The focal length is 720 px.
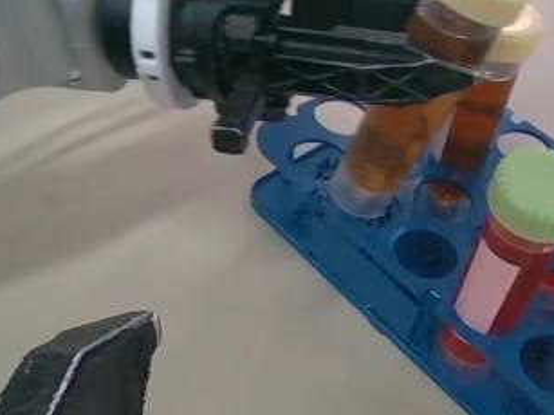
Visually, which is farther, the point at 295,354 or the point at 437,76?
the point at 295,354

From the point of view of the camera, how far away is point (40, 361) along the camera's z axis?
0.076 m

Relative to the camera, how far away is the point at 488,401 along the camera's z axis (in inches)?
11.63

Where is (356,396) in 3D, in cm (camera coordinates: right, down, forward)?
(3.5, 8.2, 30.4)

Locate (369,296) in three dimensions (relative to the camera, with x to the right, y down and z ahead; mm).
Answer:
(43, 41, 324)

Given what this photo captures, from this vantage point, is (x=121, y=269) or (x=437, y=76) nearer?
(x=437, y=76)

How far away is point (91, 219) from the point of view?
356 mm

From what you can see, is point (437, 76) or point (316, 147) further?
point (316, 147)

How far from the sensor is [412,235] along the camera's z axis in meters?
0.313

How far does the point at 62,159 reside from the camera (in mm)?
381

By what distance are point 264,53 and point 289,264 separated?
12.3 cm

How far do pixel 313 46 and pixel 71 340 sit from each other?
0.191 m

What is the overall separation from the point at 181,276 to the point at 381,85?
140mm

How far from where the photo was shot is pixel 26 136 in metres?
0.389

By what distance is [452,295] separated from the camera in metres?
0.288

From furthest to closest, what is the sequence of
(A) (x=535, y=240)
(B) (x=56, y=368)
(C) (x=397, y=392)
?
(C) (x=397, y=392) > (A) (x=535, y=240) > (B) (x=56, y=368)

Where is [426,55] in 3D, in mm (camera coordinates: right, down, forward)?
(53, -53, 247)

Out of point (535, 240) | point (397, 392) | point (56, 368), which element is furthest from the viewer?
point (397, 392)

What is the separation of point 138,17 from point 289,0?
7.4 cm

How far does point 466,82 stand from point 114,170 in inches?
7.86

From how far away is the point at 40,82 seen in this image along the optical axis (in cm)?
28.5

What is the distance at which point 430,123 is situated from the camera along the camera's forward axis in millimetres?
277

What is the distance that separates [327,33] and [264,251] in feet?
0.429
